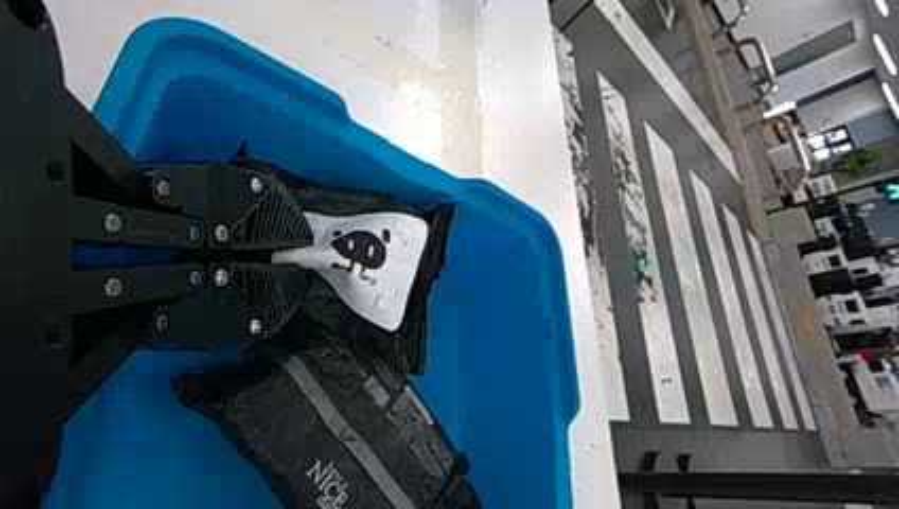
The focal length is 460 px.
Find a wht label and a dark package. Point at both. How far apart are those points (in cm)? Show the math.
Wht label: at (363, 255), depth ≈ 18.8 cm
Dark package: at (323, 416), depth ≈ 19.5 cm
Gap across the image ≈ 7.1 cm
Depth gap = 19.5 - 18.8 = 0.7 cm
Total distance = sqrt(gap across the image^2 + depth gap^2) = sqrt(7.1^2 + 0.7^2) = 7.1 cm
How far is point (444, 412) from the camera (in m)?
0.28
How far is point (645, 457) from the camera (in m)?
2.03
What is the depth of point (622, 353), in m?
2.18
